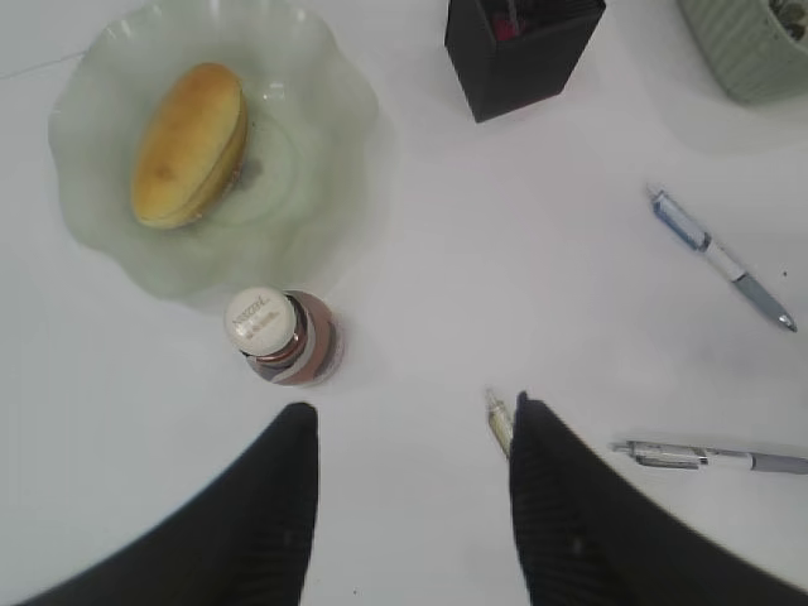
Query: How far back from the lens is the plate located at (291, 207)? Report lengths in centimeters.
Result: about 46.4 cm
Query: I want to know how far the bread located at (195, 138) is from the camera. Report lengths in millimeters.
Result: about 407 mm
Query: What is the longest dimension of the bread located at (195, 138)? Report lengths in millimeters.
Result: about 117 mm
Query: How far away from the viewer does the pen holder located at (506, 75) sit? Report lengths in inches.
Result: about 16.5 in
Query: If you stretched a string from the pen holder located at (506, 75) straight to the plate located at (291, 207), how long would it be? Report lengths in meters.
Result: about 0.181 m
